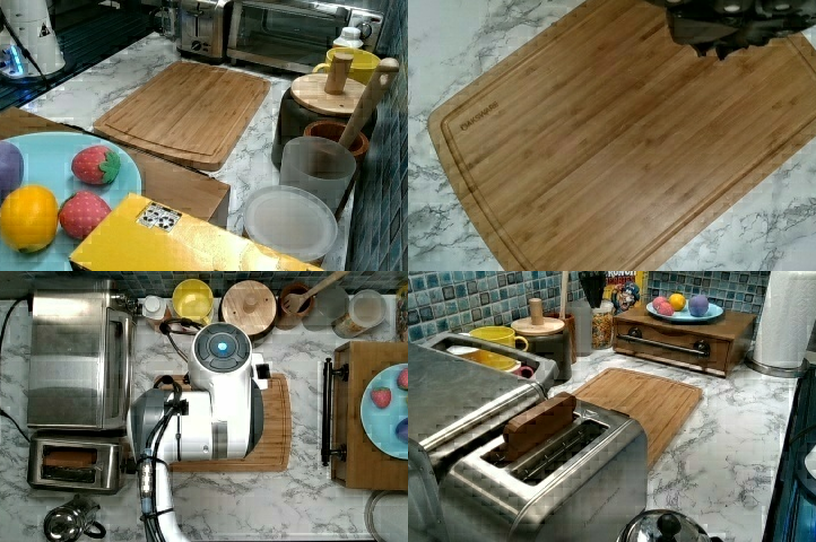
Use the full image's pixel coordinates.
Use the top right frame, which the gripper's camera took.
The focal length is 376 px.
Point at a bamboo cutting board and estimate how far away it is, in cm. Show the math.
Location: (625, 143)
Edges: (558, 20), (707, 225)
Size in the image = √((707 - 558)² + (225 - 20)²) = 253 px
Actual size ≈ 29.6 cm
Distance = focal length × actual size / size in the image = 376 × 29.6 / 253 = 44.0 cm
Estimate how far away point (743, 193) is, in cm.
41.3
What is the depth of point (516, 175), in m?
0.420
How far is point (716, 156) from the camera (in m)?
0.417
